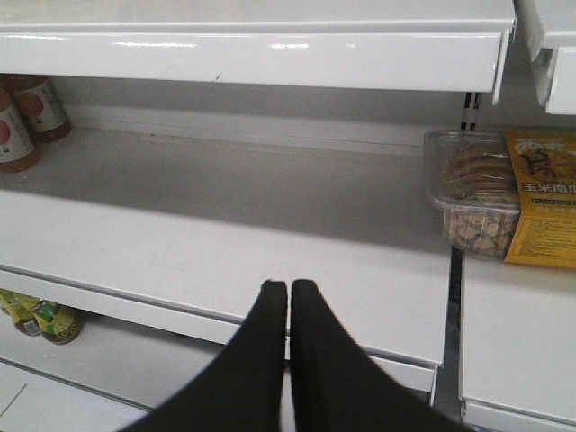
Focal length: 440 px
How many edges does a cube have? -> Twelve edges
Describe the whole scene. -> White shelves, like those in a shop, are mostly empty. A few reddish-brown containers stand at the upper left, some yellow and green ones are at the lower left, and clear and yellow food packaging sits on the right. A dark gripper reaches in from the bottom.
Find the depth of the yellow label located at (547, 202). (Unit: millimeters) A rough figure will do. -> Estimated at 421 mm.
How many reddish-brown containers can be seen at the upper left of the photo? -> Two
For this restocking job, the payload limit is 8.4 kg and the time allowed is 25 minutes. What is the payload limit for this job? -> 8.4 kg
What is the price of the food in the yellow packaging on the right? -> I can't tell its price from the photo.
